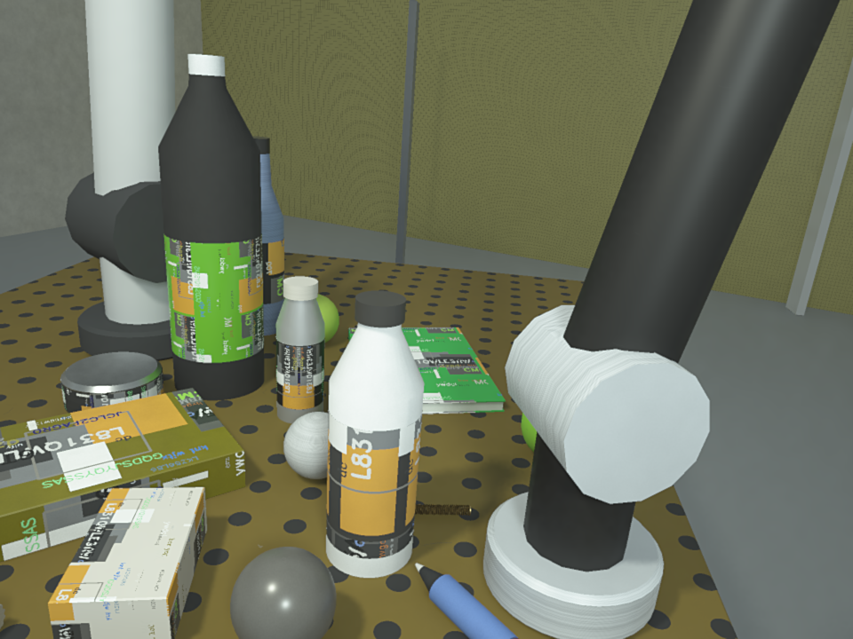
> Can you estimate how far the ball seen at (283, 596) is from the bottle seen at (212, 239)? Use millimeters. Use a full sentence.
Measured in 3D, the distance from the bottle seen at (212, 239) to the ball seen at (283, 596) is 343 millimeters.
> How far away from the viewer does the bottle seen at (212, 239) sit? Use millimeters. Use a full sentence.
The camera sees the bottle seen at (212, 239) at a depth of 574 millimeters.
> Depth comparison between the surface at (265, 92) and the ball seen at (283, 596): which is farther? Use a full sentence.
Measured from the camera, the farther of the surface at (265, 92) and the ball seen at (283, 596) is the surface at (265, 92).
